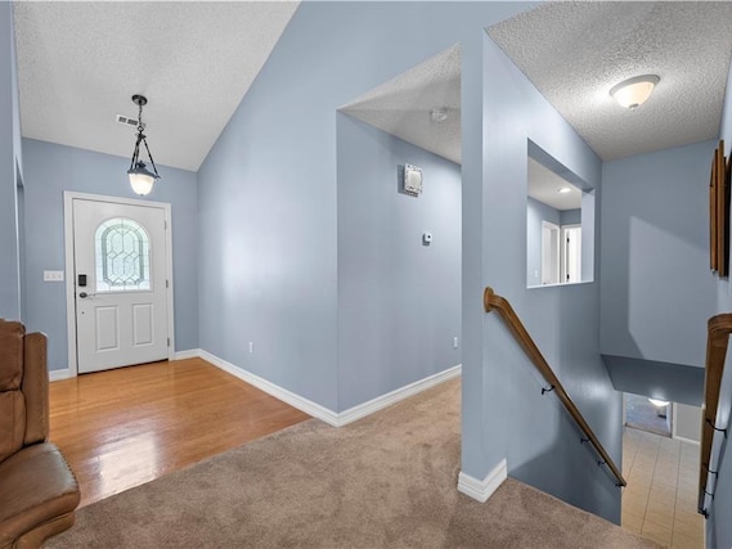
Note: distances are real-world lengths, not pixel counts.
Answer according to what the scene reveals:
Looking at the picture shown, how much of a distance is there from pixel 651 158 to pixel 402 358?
126 inches

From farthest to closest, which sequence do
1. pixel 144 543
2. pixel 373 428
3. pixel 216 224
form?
pixel 216 224, pixel 373 428, pixel 144 543

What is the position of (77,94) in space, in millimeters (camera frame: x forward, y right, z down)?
(3321, -2629, -1647)

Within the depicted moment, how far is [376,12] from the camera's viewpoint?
7.56 feet

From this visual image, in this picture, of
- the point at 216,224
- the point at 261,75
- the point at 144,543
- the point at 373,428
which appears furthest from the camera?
the point at 216,224

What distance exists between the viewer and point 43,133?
3.64m

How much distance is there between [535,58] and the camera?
200cm

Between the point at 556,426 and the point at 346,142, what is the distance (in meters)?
2.70

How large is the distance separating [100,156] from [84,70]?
1237 millimetres

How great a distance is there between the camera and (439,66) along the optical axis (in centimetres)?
207

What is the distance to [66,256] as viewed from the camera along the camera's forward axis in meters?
3.89

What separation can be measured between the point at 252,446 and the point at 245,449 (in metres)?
0.05

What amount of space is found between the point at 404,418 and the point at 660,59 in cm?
285

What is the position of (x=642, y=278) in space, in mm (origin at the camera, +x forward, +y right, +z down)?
(3551, 2835, 40)

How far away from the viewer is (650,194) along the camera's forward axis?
3.49m

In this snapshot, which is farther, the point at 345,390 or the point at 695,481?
the point at 695,481

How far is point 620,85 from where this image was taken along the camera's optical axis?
2.21 metres

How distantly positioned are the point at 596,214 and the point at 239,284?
385 centimetres

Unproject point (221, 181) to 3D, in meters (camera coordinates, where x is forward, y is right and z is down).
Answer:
(4.14, -1.65, -1.07)

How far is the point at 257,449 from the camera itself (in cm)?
234

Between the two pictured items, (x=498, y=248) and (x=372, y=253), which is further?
(x=372, y=253)

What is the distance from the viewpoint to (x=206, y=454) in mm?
2321
